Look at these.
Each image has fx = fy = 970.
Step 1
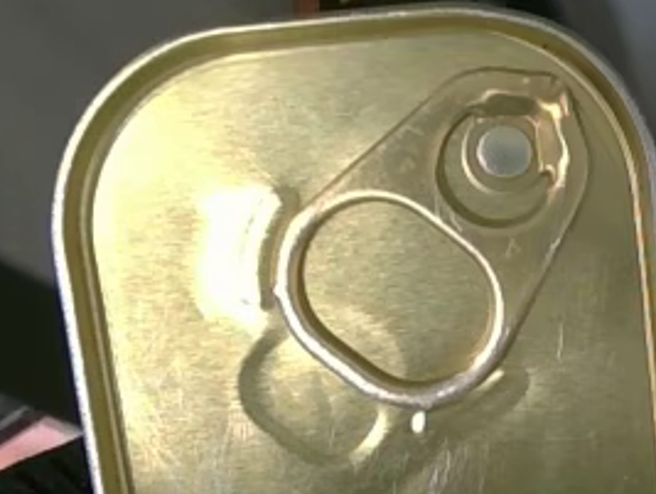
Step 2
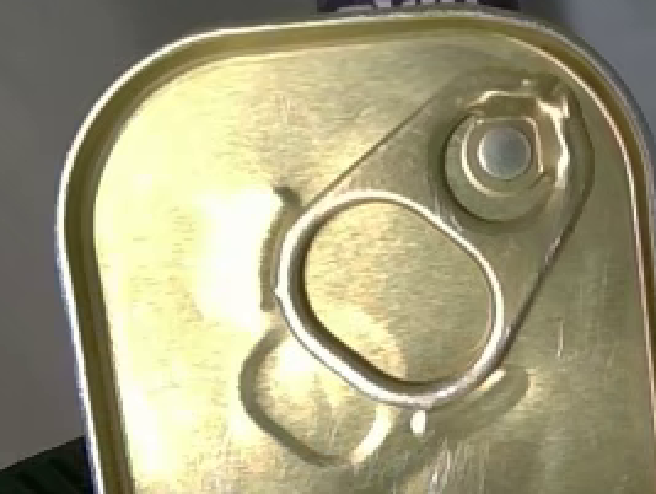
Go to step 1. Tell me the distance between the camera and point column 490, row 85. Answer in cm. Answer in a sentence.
Its depth is about 8.8 centimetres.
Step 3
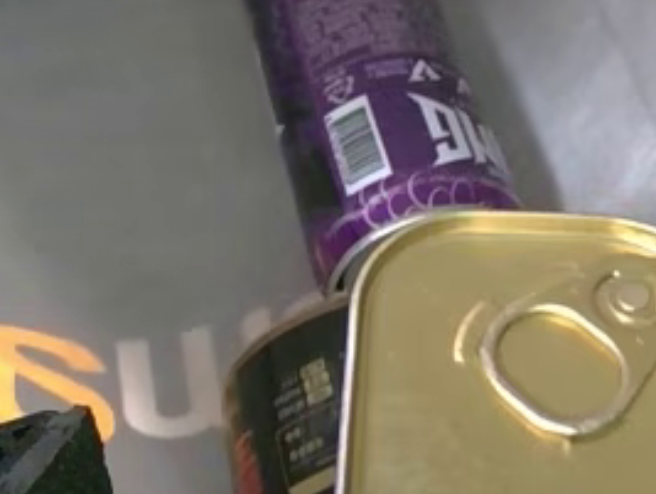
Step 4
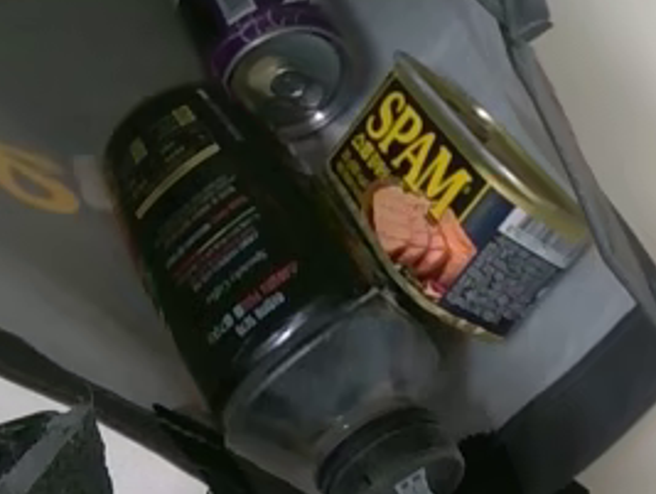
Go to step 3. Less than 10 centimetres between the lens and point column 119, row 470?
no
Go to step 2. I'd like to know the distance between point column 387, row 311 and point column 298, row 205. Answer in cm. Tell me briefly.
Approximately 1.2 centimetres.
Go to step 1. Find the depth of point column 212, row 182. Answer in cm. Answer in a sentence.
The depth is 9.0 centimetres.
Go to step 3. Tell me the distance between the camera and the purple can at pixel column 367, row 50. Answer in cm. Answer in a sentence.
I'd say 27.2 centimetres.
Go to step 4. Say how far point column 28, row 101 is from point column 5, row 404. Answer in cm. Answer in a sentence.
It comes to 13.3 centimetres.
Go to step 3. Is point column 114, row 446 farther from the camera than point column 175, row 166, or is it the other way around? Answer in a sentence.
That's point column 175, row 166.
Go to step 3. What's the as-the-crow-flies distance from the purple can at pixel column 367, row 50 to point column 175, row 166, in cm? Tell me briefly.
Around 7.7 centimetres.
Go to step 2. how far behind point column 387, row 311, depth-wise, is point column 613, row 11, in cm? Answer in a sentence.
It's 20.7 centimetres farther away.
